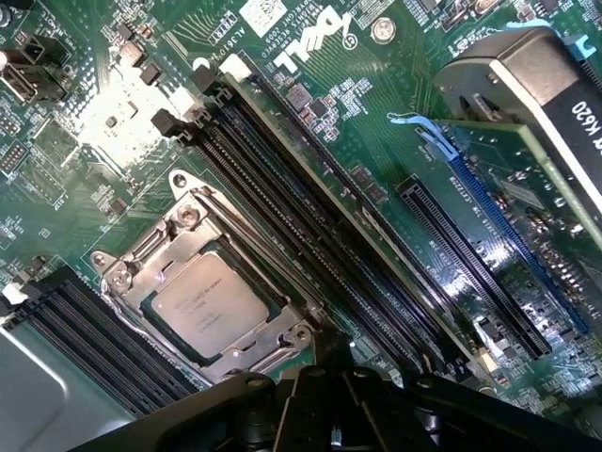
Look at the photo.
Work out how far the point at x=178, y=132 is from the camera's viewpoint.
I'd say 12.9 cm.
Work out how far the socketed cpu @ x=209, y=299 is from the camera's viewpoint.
I'd say 15.8 cm.
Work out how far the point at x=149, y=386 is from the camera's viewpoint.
I'd say 18.6 cm.
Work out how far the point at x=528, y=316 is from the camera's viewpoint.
I'd say 15.2 cm.
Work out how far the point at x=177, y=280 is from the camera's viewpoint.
I'd say 15.7 cm.
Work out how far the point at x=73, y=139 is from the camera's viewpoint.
I'd say 15.0 cm.
